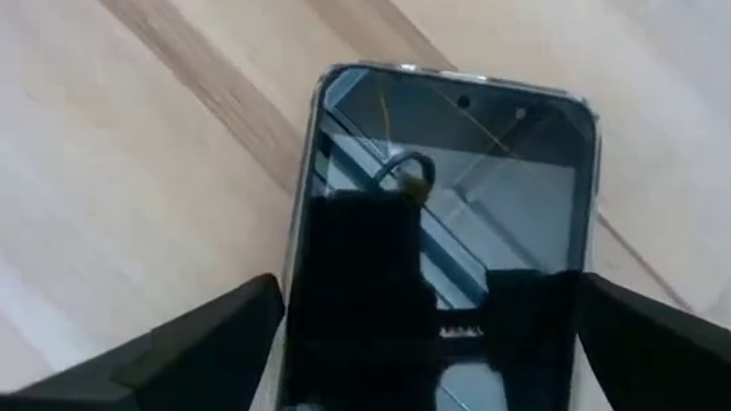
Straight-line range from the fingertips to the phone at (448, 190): 2.7 centimeters.
